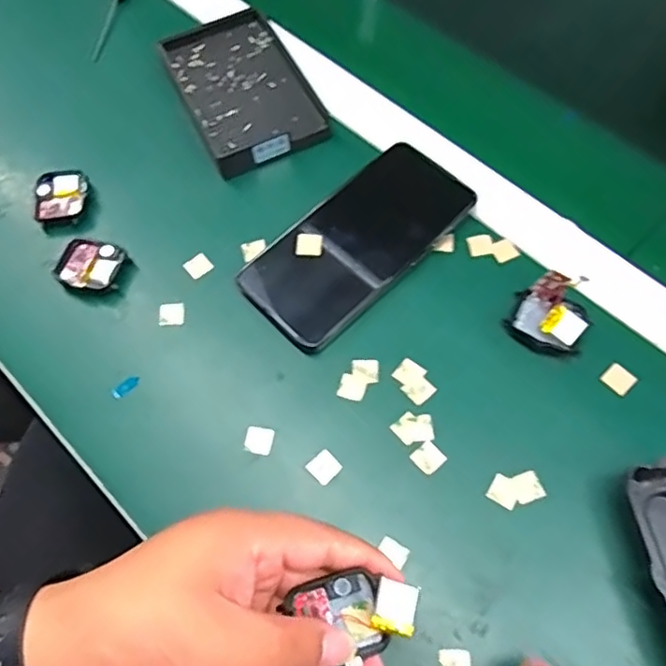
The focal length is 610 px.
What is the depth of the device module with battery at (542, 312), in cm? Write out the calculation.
Edge pixels: (567, 276), (532, 350)
Physical size parallel to the image plane ≈ 5.0 cm
Size in the image = √((567 − 532)² + (350 − 276)²) = 82 px
Depth = focal length × physical size ÷ size in the image = 610 × 5.0 ÷ 82 = 37.2 cm
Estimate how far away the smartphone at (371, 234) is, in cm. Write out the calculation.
Edge pixels: (270, 321), (439, 166)
Physical size parallel to the image plane ≈ 15.6 cm
Size in the image = √((439 − 270)² + (321 − 166)²) = 229 px
Depth = focal length × physical size ÷ size in the image = 610 × 15.6 ÷ 229 = 41.6 cm
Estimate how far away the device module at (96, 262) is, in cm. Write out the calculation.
Edge pixels: (57, 261), (130, 261)
Physical size parallel to the image plane ≈ 4.9 cm
Size in the image = 130 − 57 = 73 px
Depth = focal length × physical size ÷ size in the image = 610 × 4.9 ÷ 73 = 40.9 cm
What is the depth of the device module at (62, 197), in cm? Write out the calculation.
Edge pixels: (34, 194), (89, 194)
Physical size parallel to the image plane ≈ 4.0 cm
Size in the image = 89 − 34 = 55 px
Depth = focal length × physical size ÷ size in the image = 610 × 4.0 ÷ 55 = 44.4 cm
